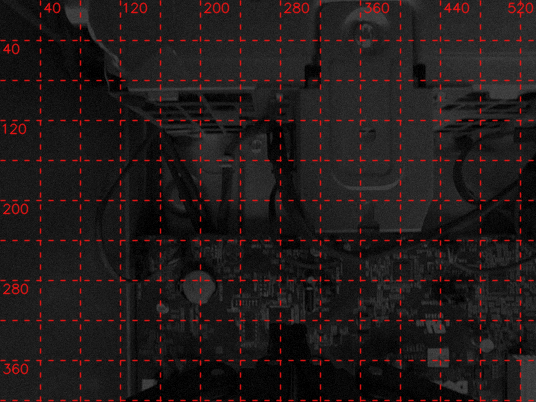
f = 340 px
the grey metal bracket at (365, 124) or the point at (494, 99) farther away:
the point at (494, 99)
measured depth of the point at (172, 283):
20.7cm
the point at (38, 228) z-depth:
12.4cm
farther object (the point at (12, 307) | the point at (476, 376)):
the point at (476, 376)
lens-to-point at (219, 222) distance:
21.9cm
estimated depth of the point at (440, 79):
12.6cm
